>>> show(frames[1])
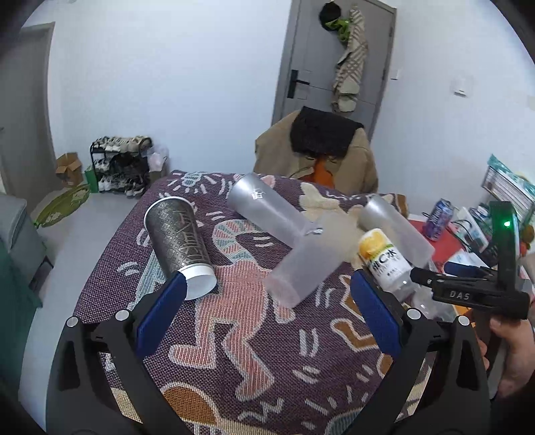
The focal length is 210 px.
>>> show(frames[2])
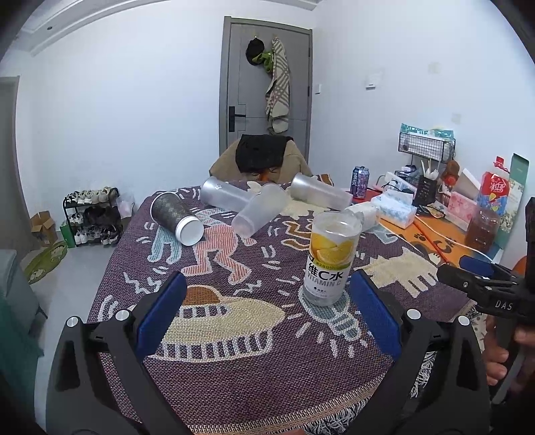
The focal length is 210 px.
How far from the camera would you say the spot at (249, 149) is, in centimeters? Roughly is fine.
116 cm

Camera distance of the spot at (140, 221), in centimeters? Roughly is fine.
46 cm

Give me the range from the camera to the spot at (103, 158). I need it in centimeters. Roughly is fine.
143 cm

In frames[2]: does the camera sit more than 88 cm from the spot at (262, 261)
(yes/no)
no

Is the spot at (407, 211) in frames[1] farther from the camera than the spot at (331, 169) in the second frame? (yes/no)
no

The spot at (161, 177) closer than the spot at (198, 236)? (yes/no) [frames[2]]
no

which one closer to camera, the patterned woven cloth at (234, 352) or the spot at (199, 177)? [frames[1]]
the patterned woven cloth at (234, 352)

